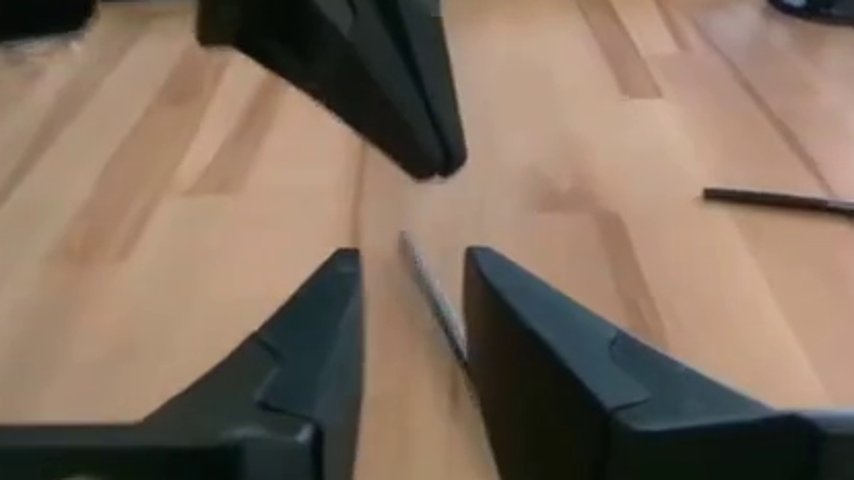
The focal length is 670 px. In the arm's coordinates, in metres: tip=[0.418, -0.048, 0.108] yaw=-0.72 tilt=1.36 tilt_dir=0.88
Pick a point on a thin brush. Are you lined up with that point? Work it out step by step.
Thin brush: at (430, 297)
Spot straight below the gripper: below the image
Error right in the image ≈ 0.003 m
Error up in the image ≈ 0.113 m
Image right, in the arm's axes = (cos(yaw), sin(yaw)) = (cos(-0.72), sin(-0.72)) = (0.752, -0.659)
Image up, in the arm's axes = (-sin(yaw), cos(yaw)) = (0.659, 0.752)
Move = error right × image right + error up × image up = 0.003 × (0.752, -0.659) + 0.113 × (0.659, 0.752) = (0.077, 0.083) m
Goal = tip + move = (0.418, -0.048) + (0.077, 0.083) = (0.495, 0.035) m
Length of the move = √(0.077² + 0.083²) = 0.113 m
Lined up (within 0.02 m)? 0.113 ≥ 0.02, so no
